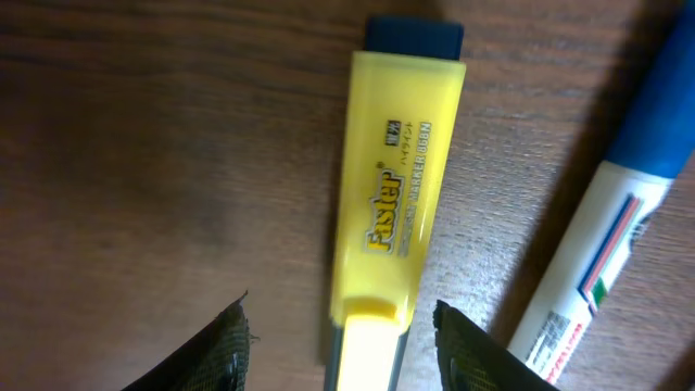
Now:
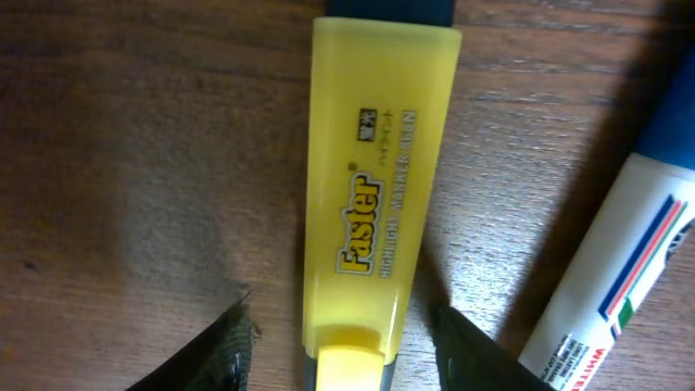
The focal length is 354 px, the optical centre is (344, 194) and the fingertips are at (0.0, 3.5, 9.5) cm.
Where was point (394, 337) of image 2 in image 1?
[409, 309]
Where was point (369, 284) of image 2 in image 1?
[389, 262]
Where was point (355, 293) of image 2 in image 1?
[377, 270]
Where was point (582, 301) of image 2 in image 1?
[564, 282]
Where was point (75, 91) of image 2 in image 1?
[159, 103]
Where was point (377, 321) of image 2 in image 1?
[395, 294]
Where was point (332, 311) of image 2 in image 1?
[358, 285]
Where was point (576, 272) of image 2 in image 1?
[559, 258]
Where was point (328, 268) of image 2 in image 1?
[356, 248]
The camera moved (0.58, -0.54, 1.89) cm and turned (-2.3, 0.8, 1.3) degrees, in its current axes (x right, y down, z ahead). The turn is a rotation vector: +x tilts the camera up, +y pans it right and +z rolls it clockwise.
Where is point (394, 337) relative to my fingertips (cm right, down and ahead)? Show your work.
In image 1: (409, 309)
Lens distortion: small
Corrected for the turn = (409, 309) rotated by (2.3, -0.8, -1.3) degrees = (406, 292)
Shift in y = 292 - 337 = -45 px
Pixels from centre = 292 - 194 = 98 px
Depth = (focal length * move down - pixels from centre * move ahead) / shift = (354 * (-0.54) - 98 * 1.89) / (-45) = (-191.16 - 185.22) / (-45) = -376.38 / (-45) = 8.4 cm
Right of the camera = (x - centre x) * depth / focal length = (394 - 344) * 8.4 / 354 = 1.2 cm
Down from the camera = (y - centre y) * depth / focal length = (337 - 194) * 8.4 / 354 = 3.4 cm
Offset = (right, down, depth) - fingertips = (1.2, 3.4, 8.4) - (0.0, 3.5, 9.5) = (1.2, -0.1, -1.1) cm
Would the fingertips close on that exact spot? yes
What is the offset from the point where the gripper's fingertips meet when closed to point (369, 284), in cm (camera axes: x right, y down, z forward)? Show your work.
In image 1: (389, 262)
Lens distortion: small
Corrected for the turn = (389, 262) rotated by (2.3, -0.8, -1.3) degrees = (385, 246)
Shift in y = 246 - 284 = -38 px
Pixels from centre = 246 - 194 = 52 px
Depth = (focal length * move down - pixels from centre * move ahead) / shift = (354 * (-0.54) - 52 * 1.89) / (-38) = (-191.16 - 98.28) / (-38) = -289.44 / (-38) = 7.6 cm
Right of the camera = (x - centre x) * depth / focal length = (369 - 344) * 7.6 / 354 = 0.5 cm
Down from the camera = (y - centre y) * depth / focal length = (284 - 194) * 7.6 / 354 = 1.9 cm
Offset = (right, down, depth) - fingertips = (0.5, 1.9, 7.6) - (0.0, 3.5, 9.5) = (0.5, -1.6, -1.9) cm
Would the fingertips close on that exact spot? no
